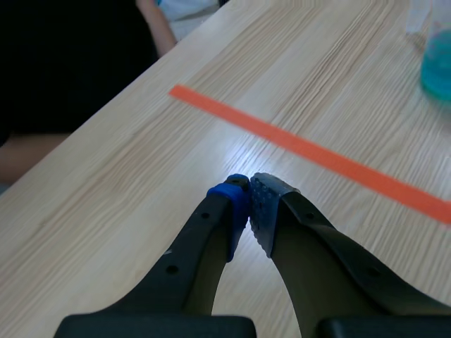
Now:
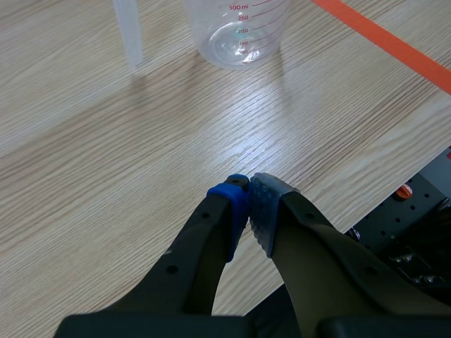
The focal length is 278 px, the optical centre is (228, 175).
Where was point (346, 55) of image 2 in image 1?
out of view
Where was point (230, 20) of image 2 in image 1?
out of view
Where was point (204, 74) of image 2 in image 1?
out of view
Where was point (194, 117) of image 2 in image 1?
out of view
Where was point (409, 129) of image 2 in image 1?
out of view
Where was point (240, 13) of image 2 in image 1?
out of view
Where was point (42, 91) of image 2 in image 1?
out of view
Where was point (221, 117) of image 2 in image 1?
out of view
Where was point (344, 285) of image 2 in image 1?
on the gripper
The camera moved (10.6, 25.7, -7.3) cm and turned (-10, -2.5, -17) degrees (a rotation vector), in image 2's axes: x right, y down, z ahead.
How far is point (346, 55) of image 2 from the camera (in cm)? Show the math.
In image 1: out of view, so can't triangulate
Estimated depth ~ 23.3 cm
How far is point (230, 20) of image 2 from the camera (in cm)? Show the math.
In image 1: out of view, so can't triangulate
Estimated depth ~ 18.0 cm
